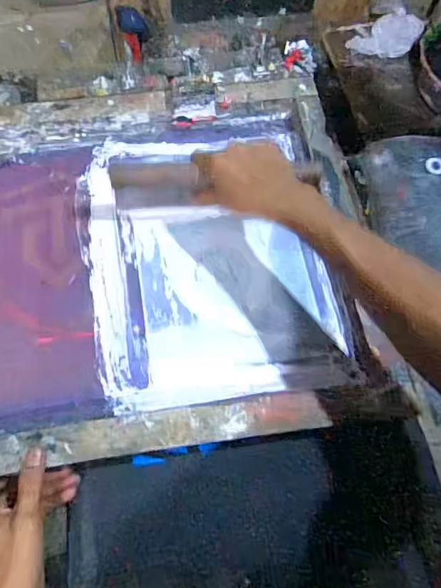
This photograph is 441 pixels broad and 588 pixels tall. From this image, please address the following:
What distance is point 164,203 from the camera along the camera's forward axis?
0.63 meters

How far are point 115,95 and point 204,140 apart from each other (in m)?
0.15

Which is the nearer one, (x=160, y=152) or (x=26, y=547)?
(x=26, y=547)

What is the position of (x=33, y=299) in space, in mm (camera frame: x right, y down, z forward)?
(-236, 4, 586)

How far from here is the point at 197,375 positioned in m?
0.58

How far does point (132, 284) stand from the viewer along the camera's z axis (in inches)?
23.63

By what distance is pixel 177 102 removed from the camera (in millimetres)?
628

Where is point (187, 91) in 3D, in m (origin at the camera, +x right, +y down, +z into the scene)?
(-0.048, -0.288, 0.620)

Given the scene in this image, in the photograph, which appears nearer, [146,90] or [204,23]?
[146,90]

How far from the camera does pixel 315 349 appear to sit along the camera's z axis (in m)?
0.59

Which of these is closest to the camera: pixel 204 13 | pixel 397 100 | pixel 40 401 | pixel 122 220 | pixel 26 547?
pixel 26 547

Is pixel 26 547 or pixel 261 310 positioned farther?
pixel 261 310

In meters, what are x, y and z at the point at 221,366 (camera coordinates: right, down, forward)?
(-0.001, 0.081, 0.581)

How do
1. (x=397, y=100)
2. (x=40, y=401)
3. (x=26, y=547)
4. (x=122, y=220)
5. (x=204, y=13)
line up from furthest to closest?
(x=204, y=13)
(x=397, y=100)
(x=122, y=220)
(x=40, y=401)
(x=26, y=547)

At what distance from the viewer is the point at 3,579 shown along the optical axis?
0.46 m

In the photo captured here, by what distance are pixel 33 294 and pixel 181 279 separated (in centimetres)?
18.7

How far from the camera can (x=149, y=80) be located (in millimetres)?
643

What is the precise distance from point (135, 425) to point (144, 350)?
92 mm

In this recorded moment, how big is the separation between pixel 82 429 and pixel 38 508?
7.6 cm

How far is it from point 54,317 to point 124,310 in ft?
0.28

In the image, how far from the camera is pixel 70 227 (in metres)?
0.62

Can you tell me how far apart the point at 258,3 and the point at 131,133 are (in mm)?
419

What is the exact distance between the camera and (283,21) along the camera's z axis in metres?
0.84
